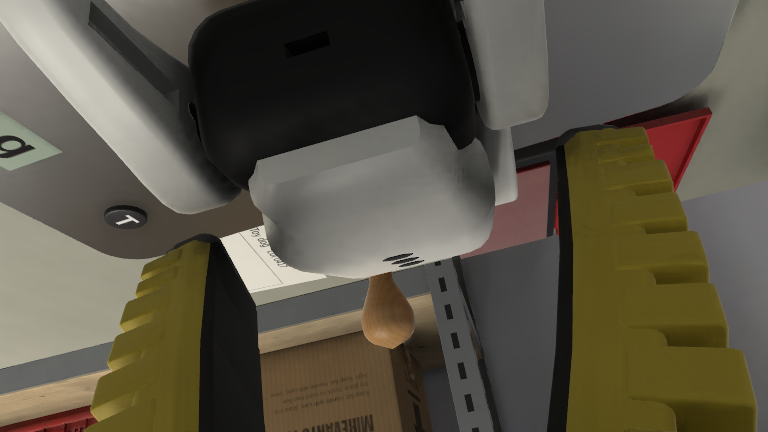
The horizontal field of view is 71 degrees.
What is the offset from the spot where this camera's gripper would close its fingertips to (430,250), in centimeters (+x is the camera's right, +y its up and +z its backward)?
(1.0, -0.4, -0.6)

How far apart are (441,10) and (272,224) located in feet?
0.203

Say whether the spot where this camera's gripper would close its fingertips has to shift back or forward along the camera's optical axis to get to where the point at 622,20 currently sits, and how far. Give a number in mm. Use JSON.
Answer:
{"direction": "forward", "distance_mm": 44}

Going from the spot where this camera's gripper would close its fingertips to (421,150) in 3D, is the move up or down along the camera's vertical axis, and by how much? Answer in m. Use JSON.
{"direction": "up", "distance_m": 0.017}

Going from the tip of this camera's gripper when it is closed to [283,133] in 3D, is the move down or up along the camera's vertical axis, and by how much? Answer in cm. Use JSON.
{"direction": "up", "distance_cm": 2.0}

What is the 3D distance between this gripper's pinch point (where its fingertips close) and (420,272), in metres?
0.593

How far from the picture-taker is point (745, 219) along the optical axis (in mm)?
639

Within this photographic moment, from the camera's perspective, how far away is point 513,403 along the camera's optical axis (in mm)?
1046

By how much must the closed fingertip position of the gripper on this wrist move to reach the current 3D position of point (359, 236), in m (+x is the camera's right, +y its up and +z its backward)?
(-0.008, 0.000, 0.016)

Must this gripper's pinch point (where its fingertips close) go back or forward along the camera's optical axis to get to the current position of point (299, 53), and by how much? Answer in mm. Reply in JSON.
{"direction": "back", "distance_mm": 37}

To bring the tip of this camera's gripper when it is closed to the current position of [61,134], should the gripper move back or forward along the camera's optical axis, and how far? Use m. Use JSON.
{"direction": "forward", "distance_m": 0.049}

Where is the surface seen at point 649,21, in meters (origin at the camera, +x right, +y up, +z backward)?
(0.092, 0.068, -0.187)

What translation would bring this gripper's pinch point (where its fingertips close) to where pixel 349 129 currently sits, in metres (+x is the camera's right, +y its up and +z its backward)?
(-0.009, 0.021, 0.040)

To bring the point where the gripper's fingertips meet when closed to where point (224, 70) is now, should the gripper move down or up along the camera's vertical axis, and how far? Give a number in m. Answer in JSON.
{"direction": "up", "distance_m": 0.032}

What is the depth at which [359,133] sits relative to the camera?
101 mm

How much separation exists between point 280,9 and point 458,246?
0.267 ft

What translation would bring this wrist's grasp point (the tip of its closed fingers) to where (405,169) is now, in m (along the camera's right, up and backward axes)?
(0.002, 0.014, 0.039)

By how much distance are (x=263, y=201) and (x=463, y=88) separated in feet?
0.145

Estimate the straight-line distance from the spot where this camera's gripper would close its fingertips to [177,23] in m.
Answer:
0.090

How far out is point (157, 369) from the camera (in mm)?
95
